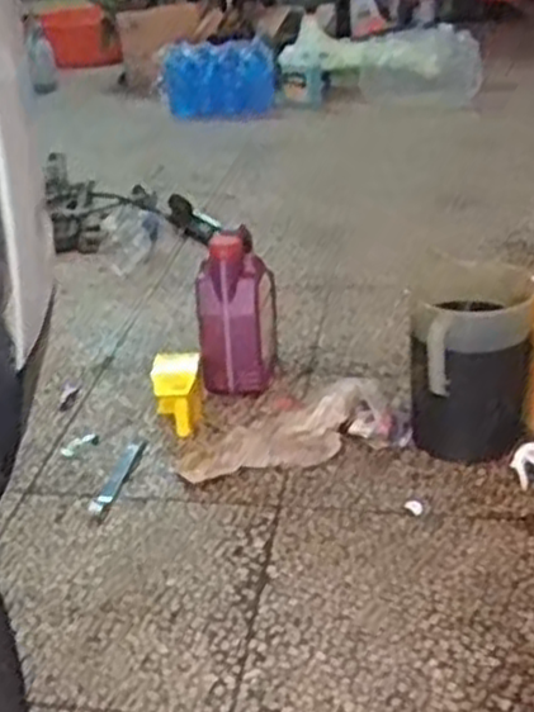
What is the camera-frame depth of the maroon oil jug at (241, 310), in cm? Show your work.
Edges: (232, 229), (241, 395)
Actual size across the view ≈ 28.8 cm
Apparent size = √((241 − 232)² + (395 − 229)²) = 166 px
Focal length ≈ 930 px
Depth = focal length × actual size ÷ apparent size = 930 × 28.8 ÷ 166 = 161.3 cm
